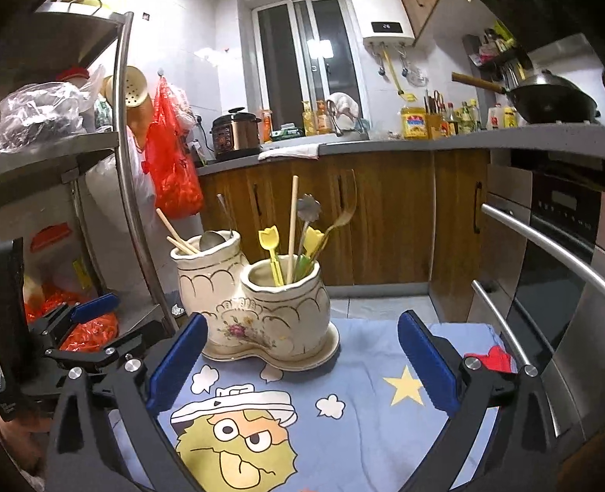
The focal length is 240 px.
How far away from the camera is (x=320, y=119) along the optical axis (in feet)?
4.821

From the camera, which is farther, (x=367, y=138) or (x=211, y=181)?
(x=367, y=138)

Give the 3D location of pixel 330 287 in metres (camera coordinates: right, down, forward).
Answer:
(0.150, 0.219, 1.237)

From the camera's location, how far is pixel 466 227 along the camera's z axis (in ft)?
2.097

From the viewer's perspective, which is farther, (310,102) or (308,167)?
(310,102)

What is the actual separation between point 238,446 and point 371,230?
1027mm

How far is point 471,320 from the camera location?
57.2 cm

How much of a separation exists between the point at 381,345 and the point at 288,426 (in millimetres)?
148

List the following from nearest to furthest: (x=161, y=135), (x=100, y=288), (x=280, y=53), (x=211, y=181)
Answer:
(x=100, y=288) < (x=161, y=135) < (x=211, y=181) < (x=280, y=53)

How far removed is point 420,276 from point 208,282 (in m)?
1.132

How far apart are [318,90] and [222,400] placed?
6.034 ft

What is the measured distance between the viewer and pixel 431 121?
1.097 meters

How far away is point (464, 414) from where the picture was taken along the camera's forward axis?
0.040 meters

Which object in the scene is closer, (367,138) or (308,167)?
(308,167)

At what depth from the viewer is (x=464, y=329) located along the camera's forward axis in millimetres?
254

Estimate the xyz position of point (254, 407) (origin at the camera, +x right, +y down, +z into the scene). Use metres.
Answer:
(-0.051, 0.169, 0.204)

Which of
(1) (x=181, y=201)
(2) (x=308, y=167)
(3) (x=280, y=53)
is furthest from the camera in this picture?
(3) (x=280, y=53)

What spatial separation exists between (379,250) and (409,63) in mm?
1288

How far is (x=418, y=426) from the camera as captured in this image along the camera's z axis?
0.501ft

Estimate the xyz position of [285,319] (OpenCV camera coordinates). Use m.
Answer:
(-0.016, 0.067, 0.213)

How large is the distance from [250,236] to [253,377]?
1009 mm

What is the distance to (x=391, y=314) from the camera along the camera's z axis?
3.495ft

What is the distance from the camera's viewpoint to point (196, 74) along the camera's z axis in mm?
1086
